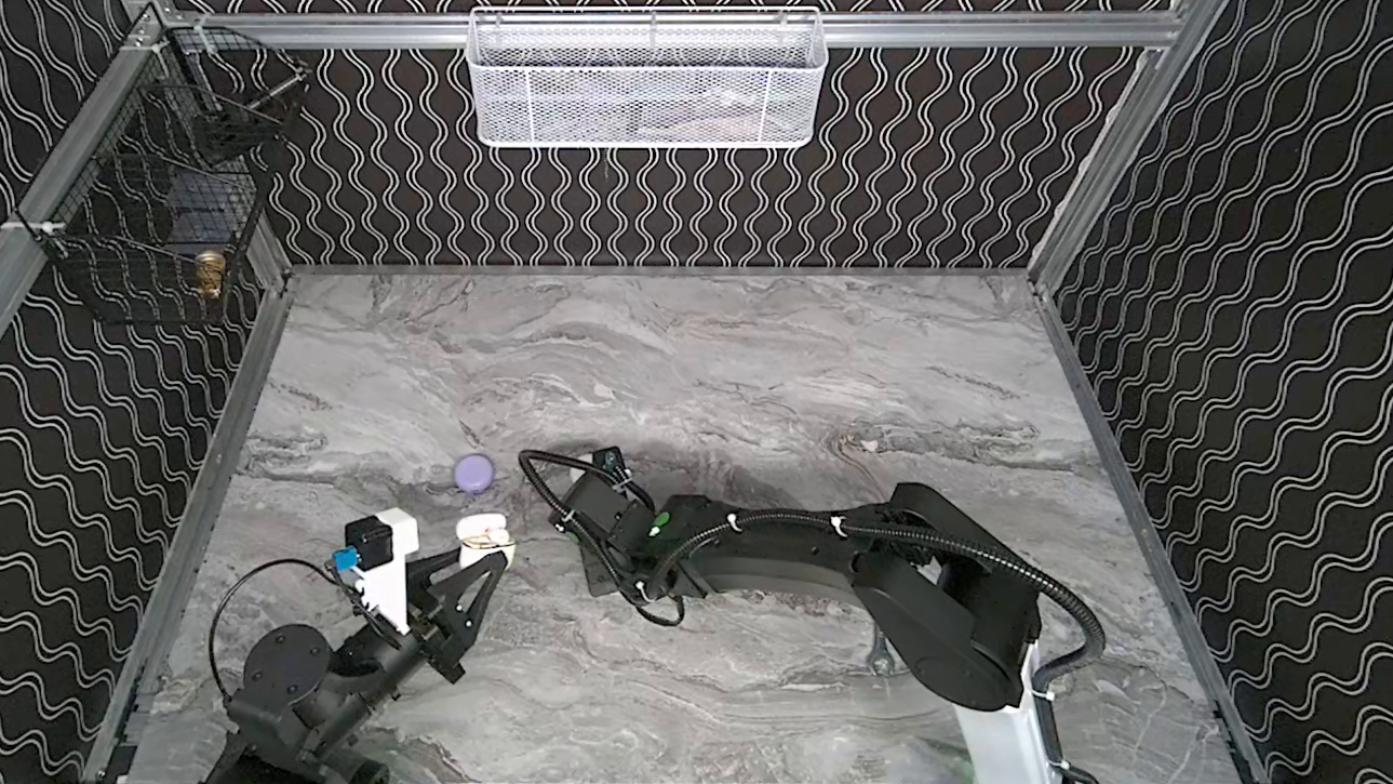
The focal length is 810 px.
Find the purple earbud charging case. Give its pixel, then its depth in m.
(474, 474), 1.004 m
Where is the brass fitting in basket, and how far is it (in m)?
(208, 263), 0.832 m
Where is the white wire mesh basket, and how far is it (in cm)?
(554, 79), 103.8 cm
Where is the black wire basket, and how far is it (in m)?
(153, 212), 0.958 m
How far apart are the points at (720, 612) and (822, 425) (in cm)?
29.3
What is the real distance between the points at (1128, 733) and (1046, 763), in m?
0.30
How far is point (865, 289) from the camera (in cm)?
121.6
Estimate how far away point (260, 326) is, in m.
1.23
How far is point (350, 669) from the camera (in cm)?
62.1
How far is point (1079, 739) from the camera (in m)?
0.82
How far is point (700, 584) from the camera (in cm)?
66.1
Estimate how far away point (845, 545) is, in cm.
56.1
